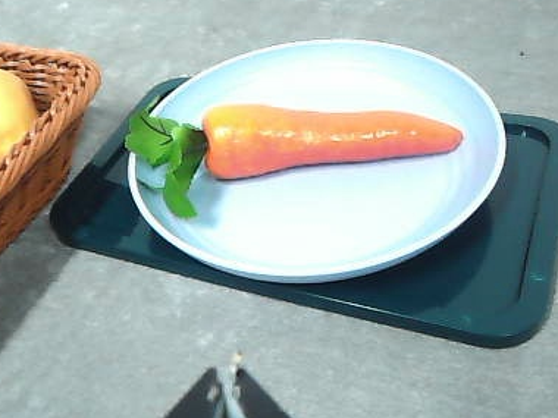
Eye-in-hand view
> Tell me how far it is between the orange-red carrot at pixel (x=332, y=138) and the dark tray at pixel (x=507, y=288).
A) 11.5 centimeters B) 5.7 centimeters C) 2.8 centimeters
A
> Would you say the dark tray at pixel (x=507, y=288) is behind the orange-red carrot at pixel (x=332, y=138), depth-wise, from the camera's view?
A) Yes B) No
B
> Say which is more distant from the camera: the light blue plate at pixel (x=332, y=231) or the surface at (x=492, y=81).
A) the light blue plate at pixel (x=332, y=231) B) the surface at (x=492, y=81)
B
> Need to know if the surface at (x=200, y=417) is further from the camera than the surface at (x=124, y=216).
A) Yes B) No
B
> What distance separates the surface at (x=129, y=272) from the camera?
A) 34.0 centimeters B) 52.5 centimeters C) 81.1 centimeters
A
> Guess how far the surface at (x=442, y=261) is from the lens.
A) 241.4 centimeters B) 62.8 centimeters C) 123.1 centimeters D) 32.0 centimeters
D
> Depth reading at the surface at (x=457, y=189)?
A) 23.7 centimeters B) 34.3 centimeters
B
